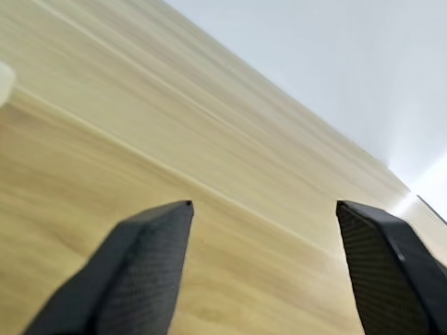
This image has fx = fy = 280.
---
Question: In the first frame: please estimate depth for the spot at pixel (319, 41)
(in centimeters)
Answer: about 52.3 cm

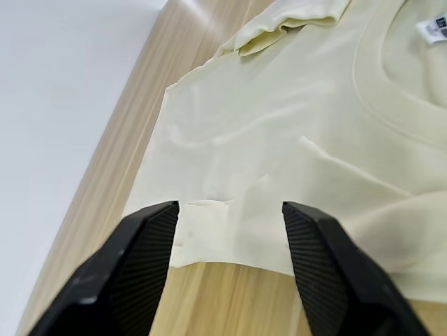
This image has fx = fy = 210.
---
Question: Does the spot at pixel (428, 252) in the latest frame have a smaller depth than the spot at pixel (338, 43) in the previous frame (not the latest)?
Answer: yep

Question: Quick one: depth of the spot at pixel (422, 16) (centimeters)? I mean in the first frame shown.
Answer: about 50.3 cm

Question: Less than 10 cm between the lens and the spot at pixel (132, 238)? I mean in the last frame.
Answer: yep

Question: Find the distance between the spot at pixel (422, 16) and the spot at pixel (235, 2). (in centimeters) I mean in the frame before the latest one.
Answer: about 33.6 cm

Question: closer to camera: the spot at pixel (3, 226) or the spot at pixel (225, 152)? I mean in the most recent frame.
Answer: the spot at pixel (225, 152)

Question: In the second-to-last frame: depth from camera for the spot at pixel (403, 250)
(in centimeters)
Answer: about 6.1 cm

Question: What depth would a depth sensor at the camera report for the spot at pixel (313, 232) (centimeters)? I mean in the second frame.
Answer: about 6.9 cm

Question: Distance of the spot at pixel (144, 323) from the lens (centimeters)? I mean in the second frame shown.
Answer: about 6.9 cm

